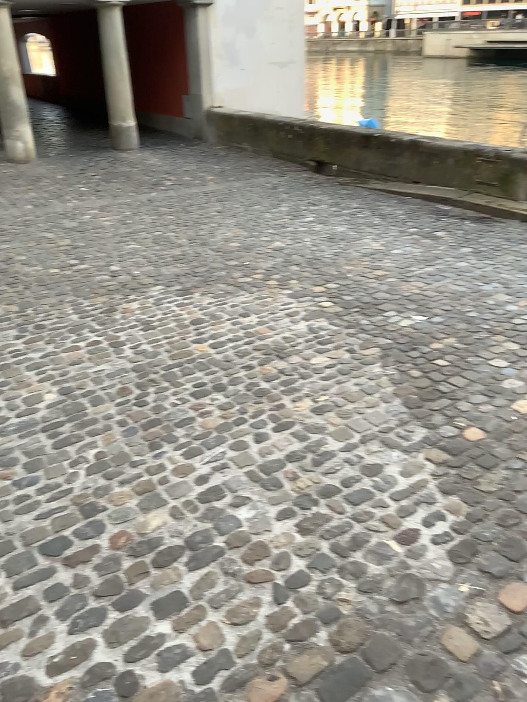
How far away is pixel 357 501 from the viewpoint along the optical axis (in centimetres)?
216

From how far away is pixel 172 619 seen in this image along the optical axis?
1.71 metres

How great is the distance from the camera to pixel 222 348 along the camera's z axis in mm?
3316

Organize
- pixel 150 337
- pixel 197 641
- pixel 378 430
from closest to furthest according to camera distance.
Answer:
pixel 197 641 < pixel 378 430 < pixel 150 337

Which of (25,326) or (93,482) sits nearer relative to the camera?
(93,482)

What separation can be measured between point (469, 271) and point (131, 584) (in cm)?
360

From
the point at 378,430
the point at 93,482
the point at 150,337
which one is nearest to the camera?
the point at 93,482

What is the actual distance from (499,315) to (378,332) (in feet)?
2.80

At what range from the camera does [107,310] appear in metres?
3.80

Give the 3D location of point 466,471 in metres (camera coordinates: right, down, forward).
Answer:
(0.80, 0.49, 2.32)

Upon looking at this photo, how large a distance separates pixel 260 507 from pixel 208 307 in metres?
1.95

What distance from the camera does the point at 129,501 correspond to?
2168mm

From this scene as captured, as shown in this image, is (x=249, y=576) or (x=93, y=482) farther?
(x=93, y=482)

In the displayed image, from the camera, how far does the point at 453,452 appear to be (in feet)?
7.99

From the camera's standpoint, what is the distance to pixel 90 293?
4059 mm

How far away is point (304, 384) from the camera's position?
9.71ft

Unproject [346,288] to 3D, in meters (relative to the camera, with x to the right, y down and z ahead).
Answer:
(0.58, -0.44, 4.20)

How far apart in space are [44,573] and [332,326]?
7.29 feet

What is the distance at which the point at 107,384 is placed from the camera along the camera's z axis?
294 cm

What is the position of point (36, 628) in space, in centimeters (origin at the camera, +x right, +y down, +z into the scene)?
(-66, 81, 170)

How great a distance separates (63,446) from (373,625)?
1443mm

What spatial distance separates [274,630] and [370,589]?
328 mm

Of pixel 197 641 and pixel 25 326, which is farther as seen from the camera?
pixel 25 326
